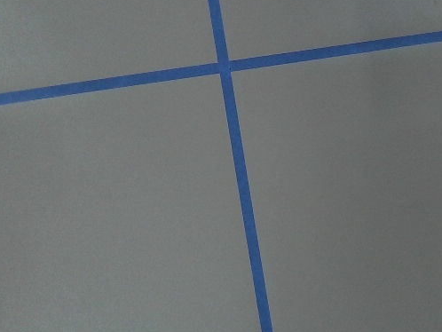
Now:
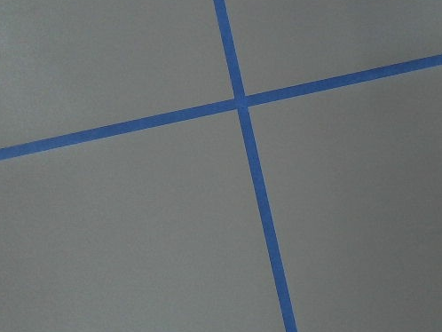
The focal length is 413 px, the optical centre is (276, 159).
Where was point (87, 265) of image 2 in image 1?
[59, 220]
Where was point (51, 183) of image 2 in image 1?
[26, 135]
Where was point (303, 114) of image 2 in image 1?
[286, 82]
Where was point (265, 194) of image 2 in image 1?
[243, 160]
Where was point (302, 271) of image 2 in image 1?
[275, 237]
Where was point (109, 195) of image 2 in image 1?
[85, 151]
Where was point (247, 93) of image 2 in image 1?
[231, 58]
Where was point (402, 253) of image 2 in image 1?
[373, 225]
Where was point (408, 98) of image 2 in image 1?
[390, 74]
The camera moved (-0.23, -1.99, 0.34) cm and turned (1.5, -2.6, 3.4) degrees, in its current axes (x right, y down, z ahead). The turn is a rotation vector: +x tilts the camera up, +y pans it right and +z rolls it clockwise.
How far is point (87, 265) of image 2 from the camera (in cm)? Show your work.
Same point in image 1: (59, 220)
Lens distortion: small
Corrected for the turn = (59, 220) rotated by (-1.5, 2.6, -3.4) degrees = (86, 242)
Disparity in y = 242 - 265 = -23 px
Pixels from centre = 242 - 159 = 83 px
Depth = (focal length * move down - pixels from centre * move ahead) / disparity = (413 * (-1.99) - 83 * 0.34) / (-23) = (-821.87 - 28.22) / (-23) = -850.09 / (-23) = 37.0 cm
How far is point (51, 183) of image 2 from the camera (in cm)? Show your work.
Same point in image 1: (26, 135)
Lens distortion: small
Corrected for the turn = (26, 135) rotated by (-1.5, 2.6, -3.4) degrees = (50, 160)
Disparity in y = 160 - 183 = -23 px
Pixels from centre = 160 - 159 = 1 px
Depth = (focal length * move down - pixels from centre * move ahead) / disparity = (413 * (-1.99) - 1 * 0.34) / (-23) = (-821.87 - 0.34) / (-23) = -822.21 / (-23) = 35.7 cm
